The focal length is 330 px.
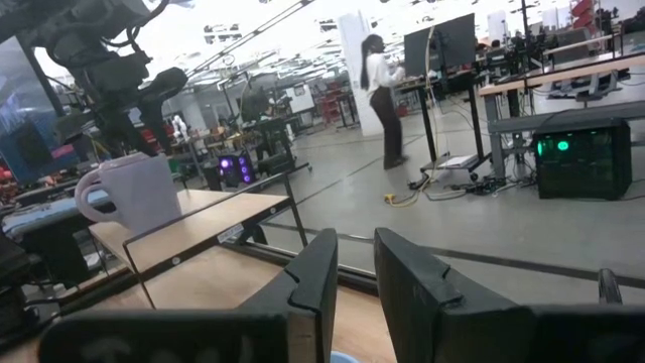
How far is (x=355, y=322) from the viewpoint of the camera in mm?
398

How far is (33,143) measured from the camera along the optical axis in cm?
96.4

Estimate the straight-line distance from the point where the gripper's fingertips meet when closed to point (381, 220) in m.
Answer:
2.81

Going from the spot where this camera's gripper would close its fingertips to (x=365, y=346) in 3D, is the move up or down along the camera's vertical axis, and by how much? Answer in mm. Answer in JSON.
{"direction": "down", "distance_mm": 160}

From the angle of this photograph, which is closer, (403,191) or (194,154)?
(403,191)

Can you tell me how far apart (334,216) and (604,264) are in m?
2.09

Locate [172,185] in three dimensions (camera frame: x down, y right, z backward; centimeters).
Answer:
(0.3, -22.6, -49.0)

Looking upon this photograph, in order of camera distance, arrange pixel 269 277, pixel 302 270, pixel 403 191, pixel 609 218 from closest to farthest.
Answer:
pixel 302 270, pixel 269 277, pixel 609 218, pixel 403 191

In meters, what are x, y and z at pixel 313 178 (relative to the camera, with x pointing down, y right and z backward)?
(-0.056, -0.140, -4.838)

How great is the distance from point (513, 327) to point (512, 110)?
317.7cm

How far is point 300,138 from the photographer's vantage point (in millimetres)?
5664

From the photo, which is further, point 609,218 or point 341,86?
point 341,86

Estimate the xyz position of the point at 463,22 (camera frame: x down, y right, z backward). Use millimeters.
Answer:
(-1271, 1109, -2583)

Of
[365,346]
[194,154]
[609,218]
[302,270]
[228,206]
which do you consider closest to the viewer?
[302,270]

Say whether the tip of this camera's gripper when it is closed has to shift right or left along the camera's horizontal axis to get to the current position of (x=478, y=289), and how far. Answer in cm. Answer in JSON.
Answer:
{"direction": "right", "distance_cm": 2.1}

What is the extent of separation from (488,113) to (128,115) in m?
2.86

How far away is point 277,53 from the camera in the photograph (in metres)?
5.35

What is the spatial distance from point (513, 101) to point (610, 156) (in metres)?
0.80

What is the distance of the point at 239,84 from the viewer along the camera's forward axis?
16.943 ft

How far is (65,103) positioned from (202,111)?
14.091 feet

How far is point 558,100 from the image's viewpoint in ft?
10.62

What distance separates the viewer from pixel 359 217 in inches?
120.61

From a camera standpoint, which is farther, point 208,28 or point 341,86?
point 341,86

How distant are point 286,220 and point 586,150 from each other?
8.525 ft

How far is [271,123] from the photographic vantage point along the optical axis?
205.54 inches

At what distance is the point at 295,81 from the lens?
5.49m

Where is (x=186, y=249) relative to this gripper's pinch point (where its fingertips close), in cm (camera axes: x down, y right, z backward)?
(5.4, -15.9, -24.7)
